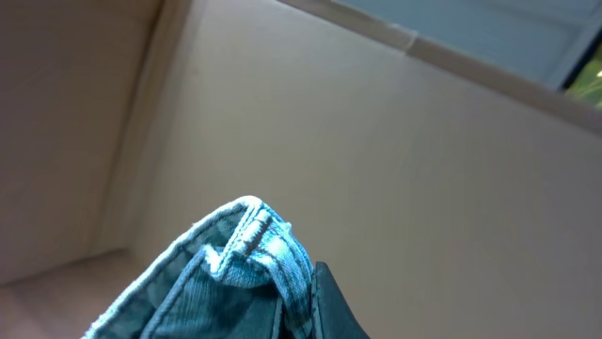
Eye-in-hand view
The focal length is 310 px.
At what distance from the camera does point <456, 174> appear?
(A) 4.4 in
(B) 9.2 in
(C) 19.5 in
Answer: C
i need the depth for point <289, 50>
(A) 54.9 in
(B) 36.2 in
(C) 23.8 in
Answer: C
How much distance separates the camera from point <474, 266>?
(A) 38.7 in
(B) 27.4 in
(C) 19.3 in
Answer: C
